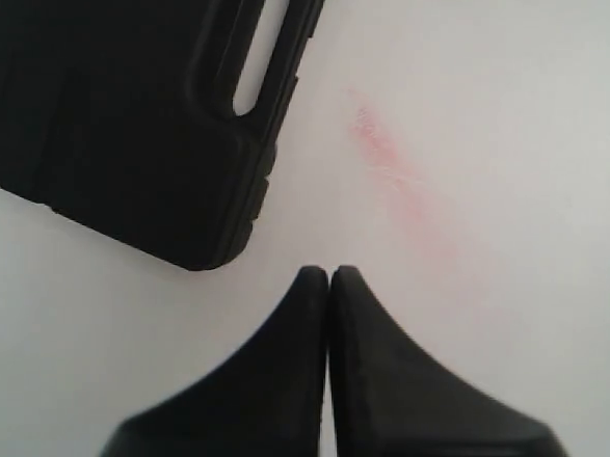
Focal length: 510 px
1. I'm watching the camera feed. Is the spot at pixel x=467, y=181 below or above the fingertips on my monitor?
Above.
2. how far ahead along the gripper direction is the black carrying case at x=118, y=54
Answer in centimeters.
18.4 cm.
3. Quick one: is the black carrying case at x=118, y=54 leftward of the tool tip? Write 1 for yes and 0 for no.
1
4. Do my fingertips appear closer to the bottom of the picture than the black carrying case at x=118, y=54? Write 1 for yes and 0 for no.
1.
